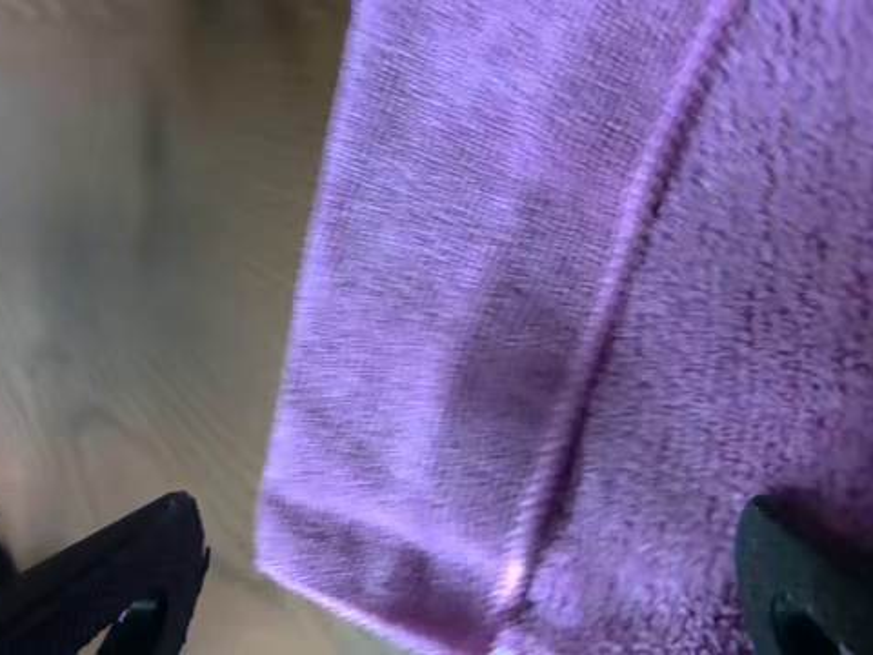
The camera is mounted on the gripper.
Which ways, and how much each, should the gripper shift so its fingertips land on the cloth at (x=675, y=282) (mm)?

right: 38, up: 35, forward: 26

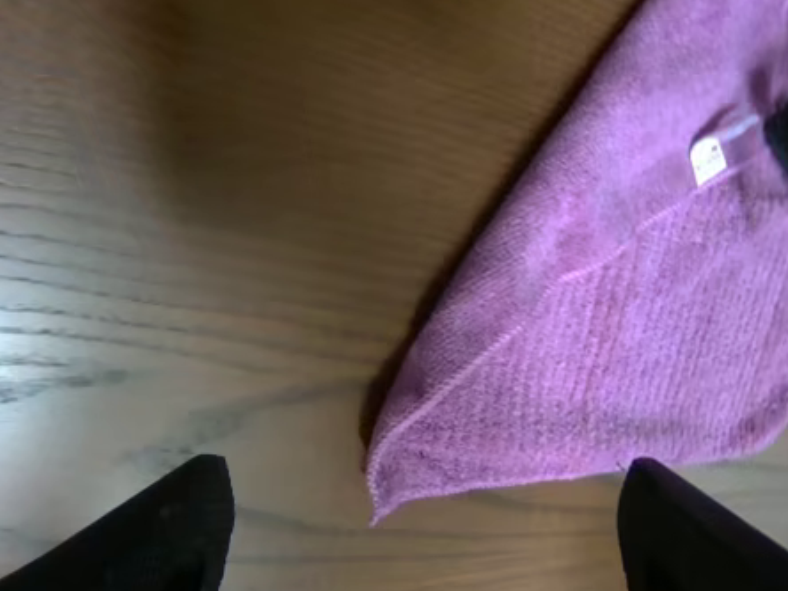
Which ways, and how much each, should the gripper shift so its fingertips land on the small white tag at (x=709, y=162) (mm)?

right: 134, up: 5, forward: 193

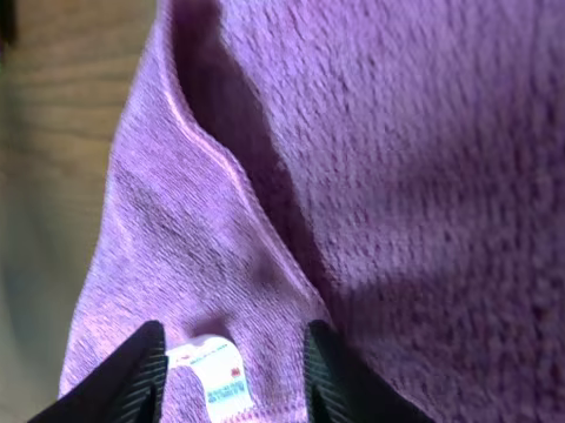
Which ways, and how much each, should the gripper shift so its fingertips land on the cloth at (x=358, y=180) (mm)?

right: 31, up: 39, forward: 16

